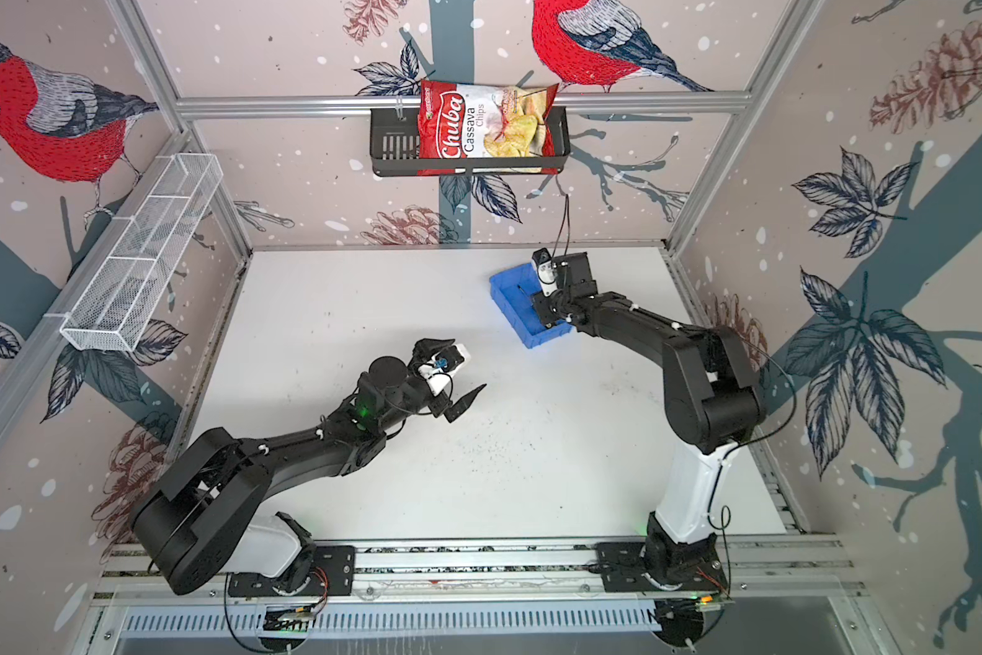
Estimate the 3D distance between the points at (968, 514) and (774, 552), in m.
0.27
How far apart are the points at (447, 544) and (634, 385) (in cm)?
50.5
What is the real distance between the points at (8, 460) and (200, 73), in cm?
74.1
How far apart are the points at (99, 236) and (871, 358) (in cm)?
125.2
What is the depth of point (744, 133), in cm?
98.5
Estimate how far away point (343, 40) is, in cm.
87.5
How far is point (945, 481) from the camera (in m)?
0.61
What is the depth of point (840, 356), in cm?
75.7
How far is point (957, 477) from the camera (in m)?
0.59
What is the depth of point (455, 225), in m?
1.23
